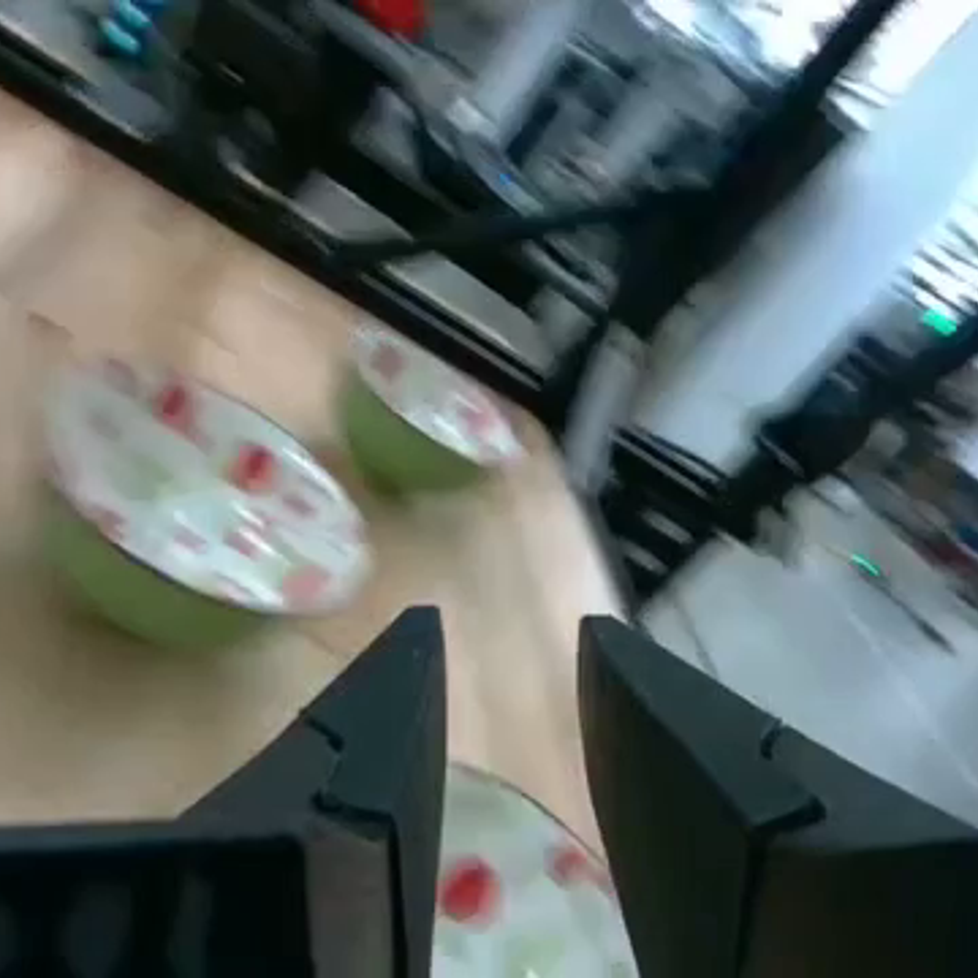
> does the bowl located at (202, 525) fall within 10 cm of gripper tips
No
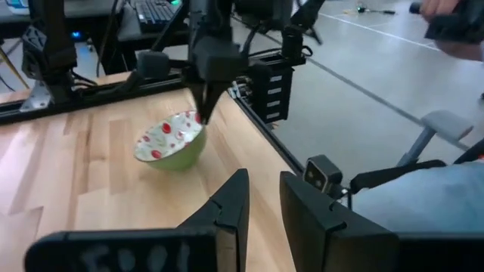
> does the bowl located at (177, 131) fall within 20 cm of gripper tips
No
